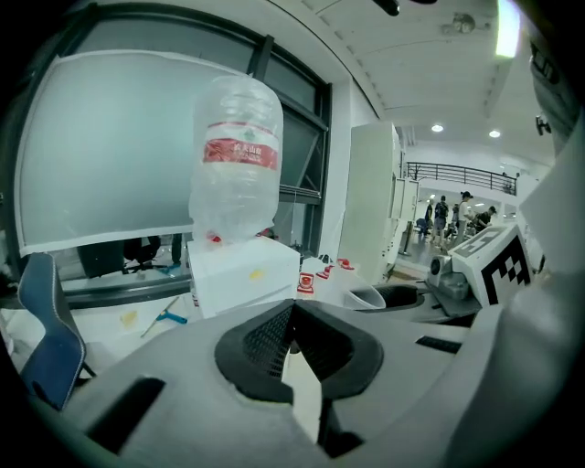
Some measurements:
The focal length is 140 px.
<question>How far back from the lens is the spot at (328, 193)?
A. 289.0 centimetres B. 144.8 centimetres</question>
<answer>B. 144.8 centimetres</answer>
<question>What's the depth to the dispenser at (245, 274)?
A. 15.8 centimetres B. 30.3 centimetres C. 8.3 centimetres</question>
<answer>B. 30.3 centimetres</answer>
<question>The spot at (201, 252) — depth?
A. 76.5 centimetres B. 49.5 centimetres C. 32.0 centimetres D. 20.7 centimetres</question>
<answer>C. 32.0 centimetres</answer>
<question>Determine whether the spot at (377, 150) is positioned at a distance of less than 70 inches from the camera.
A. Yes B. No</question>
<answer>A. Yes</answer>
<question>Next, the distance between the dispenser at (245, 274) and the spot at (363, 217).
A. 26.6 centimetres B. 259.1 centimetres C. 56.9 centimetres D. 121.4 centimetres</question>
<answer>D. 121.4 centimetres</answer>
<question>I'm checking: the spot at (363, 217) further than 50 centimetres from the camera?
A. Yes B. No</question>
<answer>A. Yes</answer>
